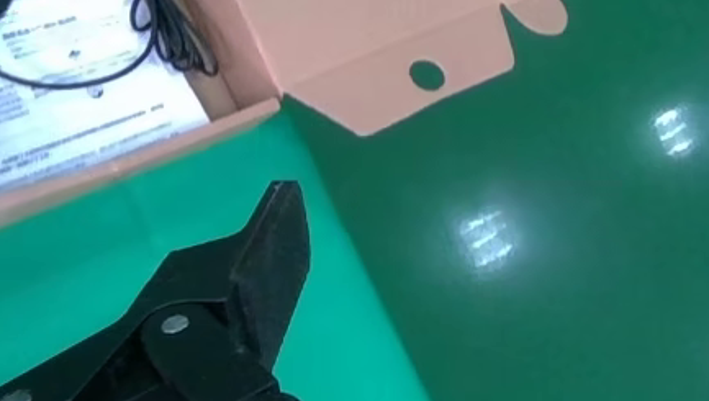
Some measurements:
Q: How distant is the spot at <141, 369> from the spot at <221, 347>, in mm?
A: 15 millimetres
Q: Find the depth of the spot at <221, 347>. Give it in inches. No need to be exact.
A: 4 inches
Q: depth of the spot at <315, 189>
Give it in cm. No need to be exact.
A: 47 centimetres
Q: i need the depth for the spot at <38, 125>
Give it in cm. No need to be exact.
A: 41 centimetres
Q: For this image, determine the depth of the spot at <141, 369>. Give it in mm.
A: 109 millimetres
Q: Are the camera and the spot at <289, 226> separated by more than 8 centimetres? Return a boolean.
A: True
